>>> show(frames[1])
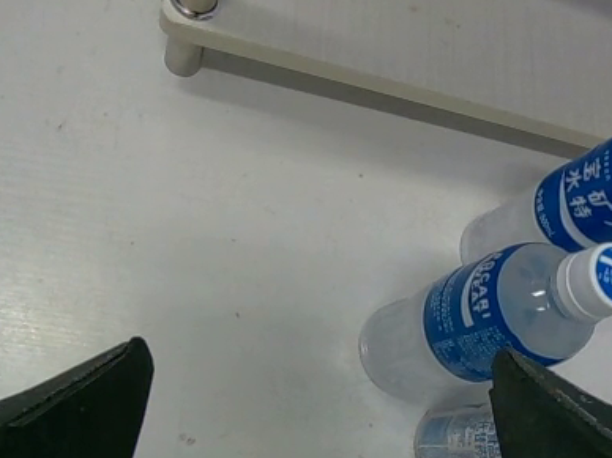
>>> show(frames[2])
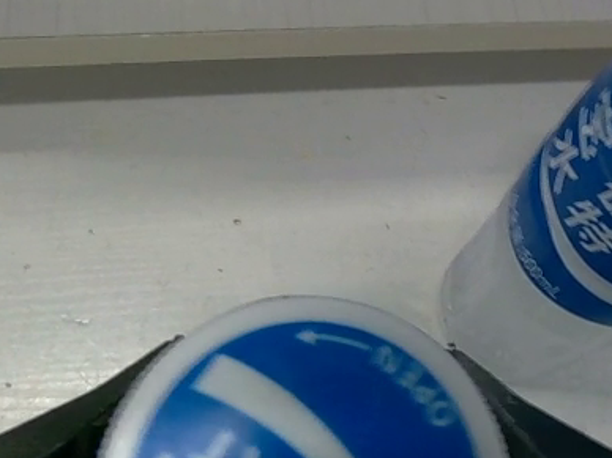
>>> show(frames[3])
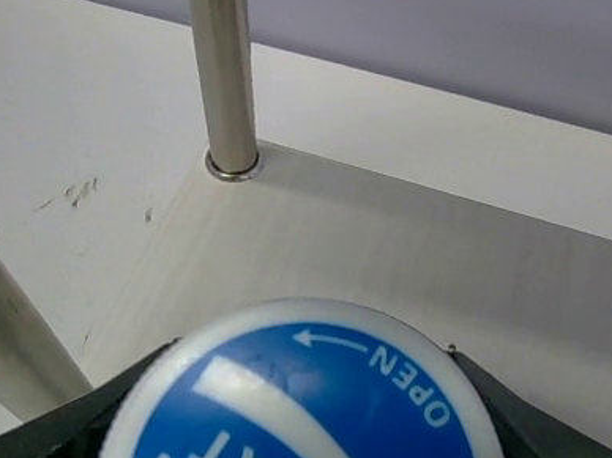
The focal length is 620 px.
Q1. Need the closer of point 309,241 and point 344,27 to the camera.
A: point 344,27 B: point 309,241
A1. B

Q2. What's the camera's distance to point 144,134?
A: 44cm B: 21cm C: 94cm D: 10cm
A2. A

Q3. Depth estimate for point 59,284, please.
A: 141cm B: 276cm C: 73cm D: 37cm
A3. D

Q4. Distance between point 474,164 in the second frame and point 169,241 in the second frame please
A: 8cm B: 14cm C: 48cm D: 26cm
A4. B

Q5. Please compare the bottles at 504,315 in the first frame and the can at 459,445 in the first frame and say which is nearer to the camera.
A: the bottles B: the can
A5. A

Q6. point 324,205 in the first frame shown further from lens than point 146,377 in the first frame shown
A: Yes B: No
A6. A

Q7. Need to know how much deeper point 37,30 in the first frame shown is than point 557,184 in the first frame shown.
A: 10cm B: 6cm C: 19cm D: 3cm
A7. B

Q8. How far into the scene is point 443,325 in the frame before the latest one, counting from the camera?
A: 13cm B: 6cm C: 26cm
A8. C

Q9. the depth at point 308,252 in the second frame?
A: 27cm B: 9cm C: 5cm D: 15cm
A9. A

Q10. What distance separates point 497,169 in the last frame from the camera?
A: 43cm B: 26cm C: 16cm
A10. A

